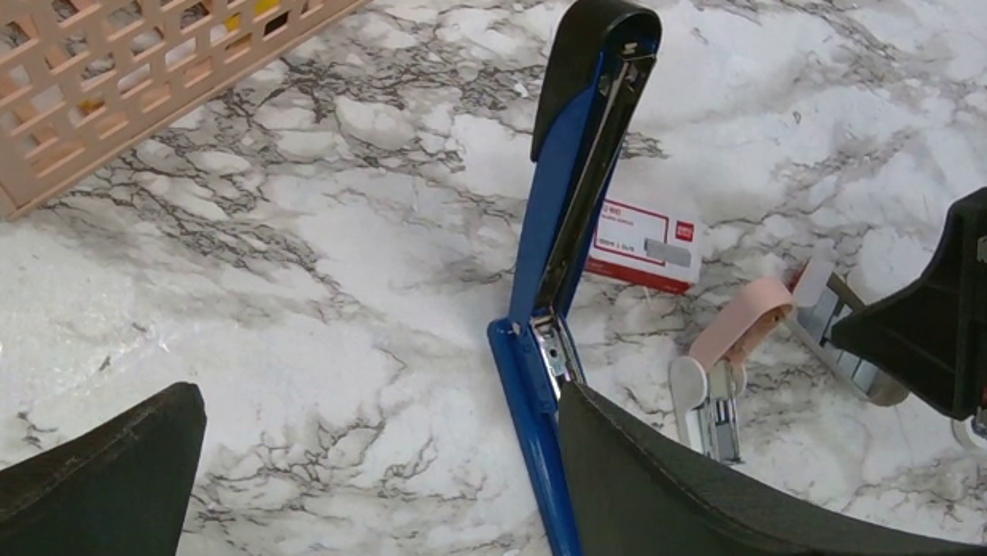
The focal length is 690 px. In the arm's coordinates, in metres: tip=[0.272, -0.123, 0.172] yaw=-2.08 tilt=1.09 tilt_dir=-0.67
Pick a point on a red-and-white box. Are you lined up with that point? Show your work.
Red-and-white box: pixel (647, 239)
Spot straight below the gripper: (282, 424)
Error right in the picture ≈ 0.178 m
Error up in the picture ≈ 0.093 m
Picture right, in the arm's axes = (cos(yaw), sin(yaw)) = (cos(-2.08), sin(-2.08)) = (-0.487, -0.873)
Picture up, in the arm's axes = (-sin(yaw), cos(yaw)) = (0.873, -0.487)
Move = error right · picture right + error up · picture up = 0.178 · (-0.487, -0.873) + 0.093 · (0.873, -0.487) = (-0.005, -0.201) m
New position = tip + move = (0.272, -0.123) + (-0.005, -0.201) = (0.267, -0.324) m
Distance to move = √((-0.005)² + (-0.201)²) = 0.201 m
Lined up (within 0.02 m)? 0.201 ≥ 0.02, so no
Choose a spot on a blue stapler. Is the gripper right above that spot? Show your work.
Blue stapler: pixel (605, 46)
Spot straight below the gripper: (282, 424)
Error right in the picture ≈ 0.078 m
Error up in the picture ≈ 0.111 m
Picture right, in the arm's axes = (cos(yaw), sin(yaw)) = (cos(-2.08), sin(-2.08)) = (-0.487, -0.873)
Picture up, in the arm's axes = (-sin(yaw), cos(yaw)) = (0.873, -0.487)
Move = error right · picture right + error up · picture up = 0.078 · (-0.487, -0.873) + 0.111 · (0.873, -0.487) = (0.059, -0.122) m
New position = tip + move = (0.272, -0.123) + (0.059, -0.122) = (0.331, -0.245) m
Distance to move = √(0.059² + (-0.122)²) = 0.136 m
Lined up (within 0.02 m)? 0.136 ≥ 0.02, so no
